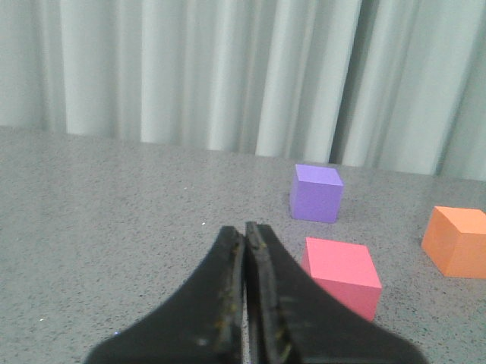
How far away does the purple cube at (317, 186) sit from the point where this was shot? Maybe 49.8 centimeters.
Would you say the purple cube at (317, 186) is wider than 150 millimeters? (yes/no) No
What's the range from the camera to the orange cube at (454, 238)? Looks like 42.3 centimeters.
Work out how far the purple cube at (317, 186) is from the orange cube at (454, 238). Around 16.6 centimeters, point to point.
